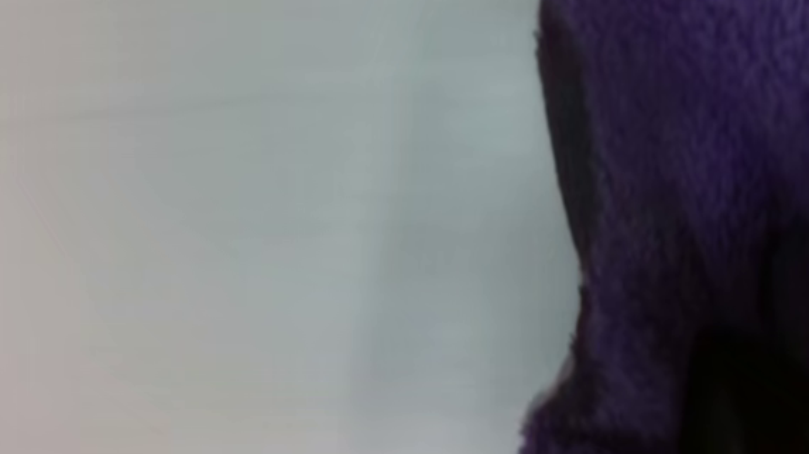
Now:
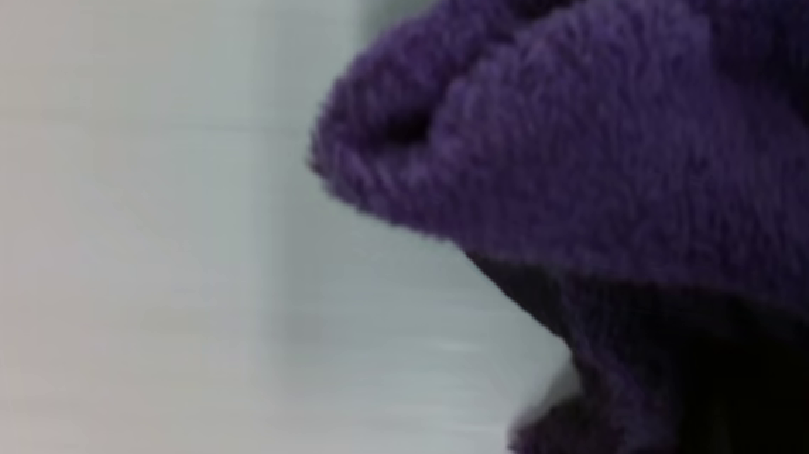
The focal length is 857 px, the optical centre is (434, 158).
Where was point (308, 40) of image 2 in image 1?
out of view
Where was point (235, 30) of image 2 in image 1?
out of view
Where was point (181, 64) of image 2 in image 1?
out of view
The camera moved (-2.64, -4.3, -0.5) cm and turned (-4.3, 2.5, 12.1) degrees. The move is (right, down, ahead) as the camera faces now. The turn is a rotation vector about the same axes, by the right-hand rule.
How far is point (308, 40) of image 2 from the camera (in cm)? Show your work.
Same point in image 1: out of view, so can't triangulate
Depth ≈ 12.2 cm
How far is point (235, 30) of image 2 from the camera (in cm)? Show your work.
Same point in image 1: out of view, so can't triangulate
Depth ≈ 12.2 cm
